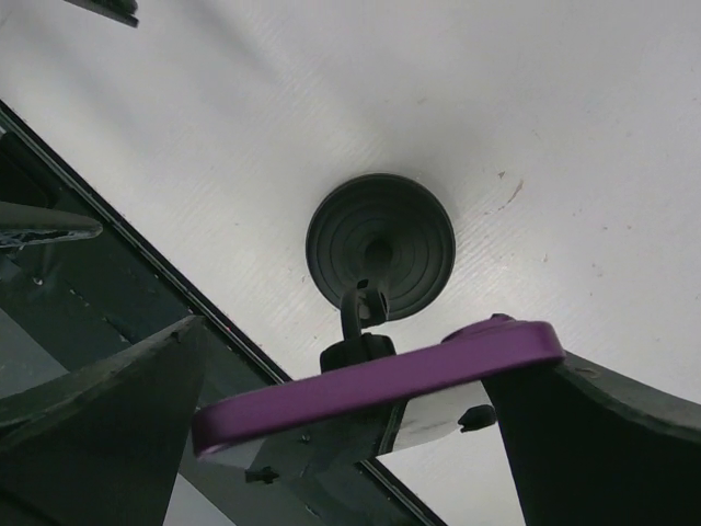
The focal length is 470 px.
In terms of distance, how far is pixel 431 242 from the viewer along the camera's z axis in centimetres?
34.4

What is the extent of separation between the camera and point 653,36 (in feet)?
1.015

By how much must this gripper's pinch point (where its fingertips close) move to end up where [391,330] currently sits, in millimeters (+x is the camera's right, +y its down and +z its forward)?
(34, 34, 223)

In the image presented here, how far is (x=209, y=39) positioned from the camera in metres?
0.339

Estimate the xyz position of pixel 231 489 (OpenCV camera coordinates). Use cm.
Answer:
(-10.8, 20.5, 42.4)

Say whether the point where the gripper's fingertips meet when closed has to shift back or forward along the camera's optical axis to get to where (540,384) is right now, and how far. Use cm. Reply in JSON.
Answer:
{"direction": "back", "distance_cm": 3.8}

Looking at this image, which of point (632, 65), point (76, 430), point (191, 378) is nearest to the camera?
point (76, 430)

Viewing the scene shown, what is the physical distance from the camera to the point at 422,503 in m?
0.402

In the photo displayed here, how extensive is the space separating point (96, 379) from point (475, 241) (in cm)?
29.8

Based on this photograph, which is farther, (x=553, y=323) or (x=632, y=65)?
(x=553, y=323)

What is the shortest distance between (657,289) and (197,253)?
0.349 meters

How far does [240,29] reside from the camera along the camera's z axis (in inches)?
13.22

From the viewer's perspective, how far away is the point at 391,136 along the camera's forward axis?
13.43 inches

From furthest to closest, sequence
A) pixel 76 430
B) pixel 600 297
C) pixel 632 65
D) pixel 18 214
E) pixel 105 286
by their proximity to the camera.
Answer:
pixel 105 286
pixel 600 297
pixel 632 65
pixel 18 214
pixel 76 430

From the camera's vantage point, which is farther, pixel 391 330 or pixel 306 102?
pixel 391 330

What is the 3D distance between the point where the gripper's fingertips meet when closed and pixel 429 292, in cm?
21.2

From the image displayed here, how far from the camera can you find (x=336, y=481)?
408 millimetres

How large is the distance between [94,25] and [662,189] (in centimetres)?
42.6

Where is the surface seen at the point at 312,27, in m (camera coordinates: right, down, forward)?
(-0.026, -0.164, 0.330)

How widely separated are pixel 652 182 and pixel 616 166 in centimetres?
2.8

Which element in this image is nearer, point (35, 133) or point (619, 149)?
point (619, 149)

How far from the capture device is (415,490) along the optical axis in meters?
0.400

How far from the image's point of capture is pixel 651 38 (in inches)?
12.20

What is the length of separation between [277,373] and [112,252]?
0.168m

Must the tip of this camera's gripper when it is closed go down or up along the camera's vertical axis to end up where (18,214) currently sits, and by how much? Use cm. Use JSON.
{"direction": "up", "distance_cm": 3.7}

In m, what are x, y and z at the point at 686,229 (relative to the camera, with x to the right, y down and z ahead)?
(0.238, -0.024, 0.333)

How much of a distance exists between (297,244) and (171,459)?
0.855 feet
